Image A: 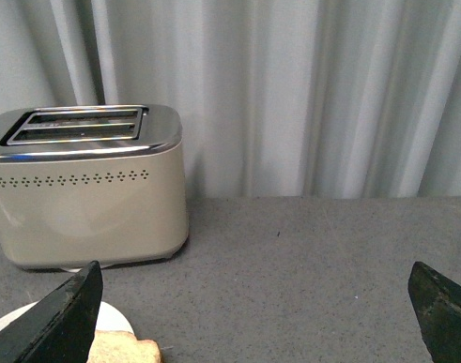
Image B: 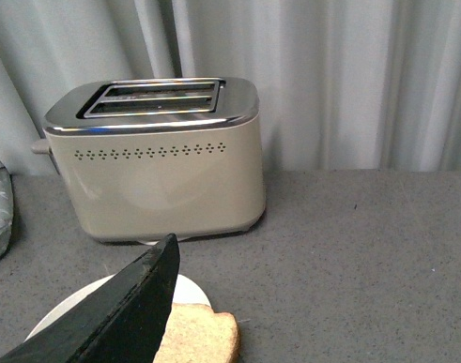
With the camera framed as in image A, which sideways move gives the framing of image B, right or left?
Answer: left
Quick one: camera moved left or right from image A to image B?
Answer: left
